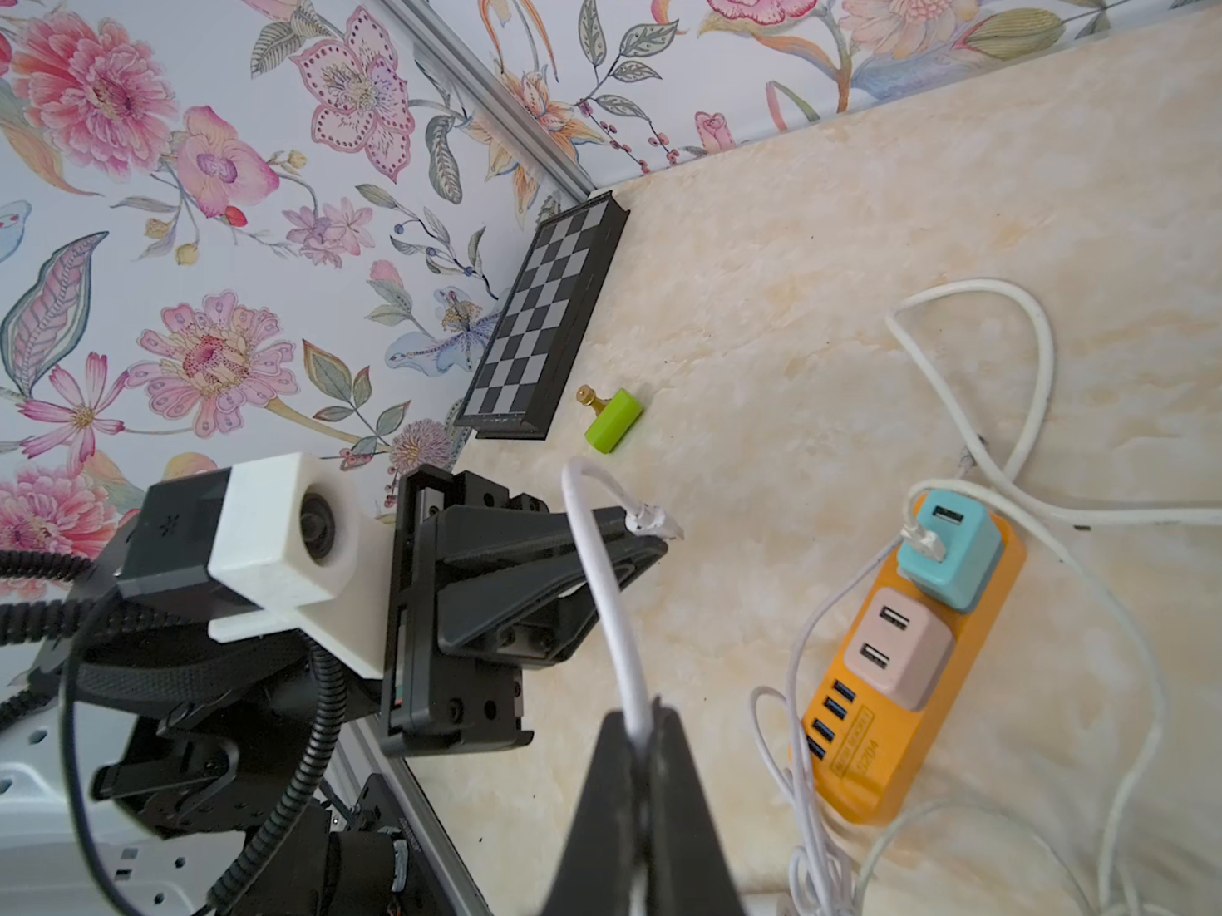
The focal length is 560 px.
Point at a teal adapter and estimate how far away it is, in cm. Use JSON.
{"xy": [947, 561], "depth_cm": 25.0}
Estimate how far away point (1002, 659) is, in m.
0.281
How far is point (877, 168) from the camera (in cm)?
47.8
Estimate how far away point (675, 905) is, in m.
0.060
